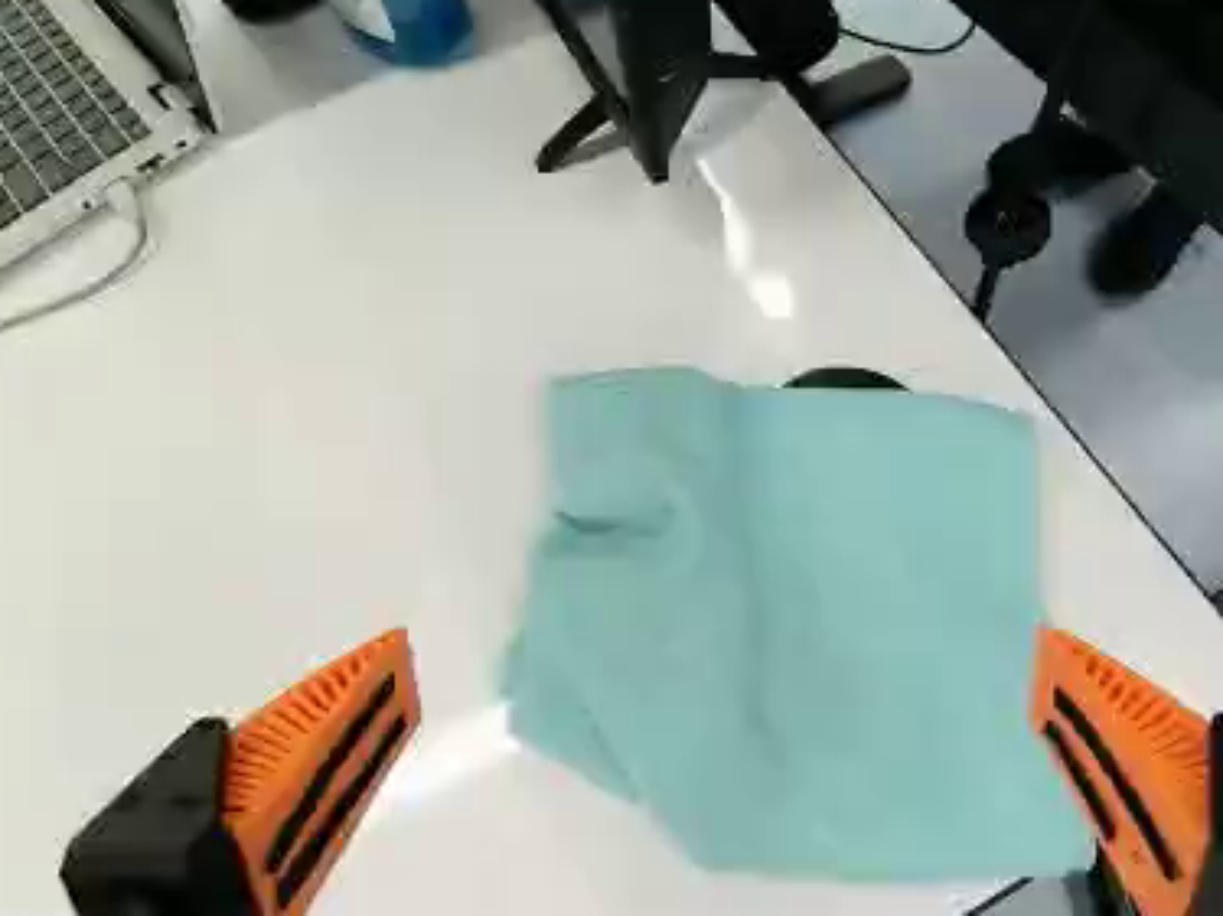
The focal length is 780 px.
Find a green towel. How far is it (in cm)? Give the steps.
Position in the image: (781, 611)
Endpoints: (788, 871), (828, 393)
Apparent size = √((828 − 788)² + (871 − 393)²) = 480 px
True size ≈ 20.2 cm
Depth = focal length × true size / apparent size = 780 × 20.2 / 480 = 32.8 cm
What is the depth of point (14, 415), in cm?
40.3
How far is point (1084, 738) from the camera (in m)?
0.154
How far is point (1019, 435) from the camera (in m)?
0.355
